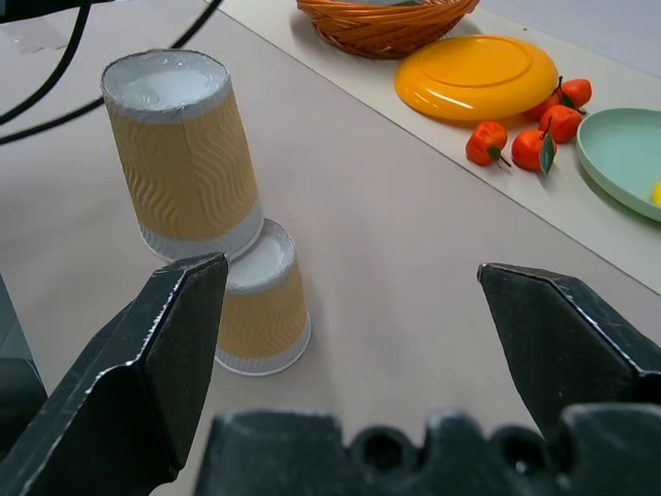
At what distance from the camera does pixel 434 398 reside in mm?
259

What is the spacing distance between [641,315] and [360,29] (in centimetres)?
43.5

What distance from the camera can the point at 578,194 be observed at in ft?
1.304

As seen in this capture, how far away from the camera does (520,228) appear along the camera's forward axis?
0.364 metres

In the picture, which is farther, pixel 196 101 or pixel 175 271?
pixel 196 101

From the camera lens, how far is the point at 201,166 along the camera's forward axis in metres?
0.173

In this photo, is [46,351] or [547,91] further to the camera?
[547,91]

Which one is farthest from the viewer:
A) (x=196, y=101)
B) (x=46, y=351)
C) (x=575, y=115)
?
(x=575, y=115)

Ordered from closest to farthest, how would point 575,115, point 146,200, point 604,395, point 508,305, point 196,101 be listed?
point 604,395 → point 508,305 → point 196,101 → point 146,200 → point 575,115

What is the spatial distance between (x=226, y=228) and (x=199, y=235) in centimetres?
1.3

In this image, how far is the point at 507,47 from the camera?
510mm

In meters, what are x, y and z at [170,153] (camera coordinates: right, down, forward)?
(-0.063, -0.038, 0.165)

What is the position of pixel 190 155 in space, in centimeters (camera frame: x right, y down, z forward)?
(-5.6, -3.7, 16.8)

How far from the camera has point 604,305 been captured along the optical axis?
6.9 cm

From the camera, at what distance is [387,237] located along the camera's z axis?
0.350 meters

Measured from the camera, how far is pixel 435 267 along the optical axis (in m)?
0.330

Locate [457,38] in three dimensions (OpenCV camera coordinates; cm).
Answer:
(17.7, -27.9, 54.6)

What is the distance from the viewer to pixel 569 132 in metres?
0.442

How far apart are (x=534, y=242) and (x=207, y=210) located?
289mm

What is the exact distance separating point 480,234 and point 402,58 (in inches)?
13.20

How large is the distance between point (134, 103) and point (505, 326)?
15.0 cm

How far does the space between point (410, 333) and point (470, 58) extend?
0.382 metres

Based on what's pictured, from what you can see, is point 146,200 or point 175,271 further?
point 146,200
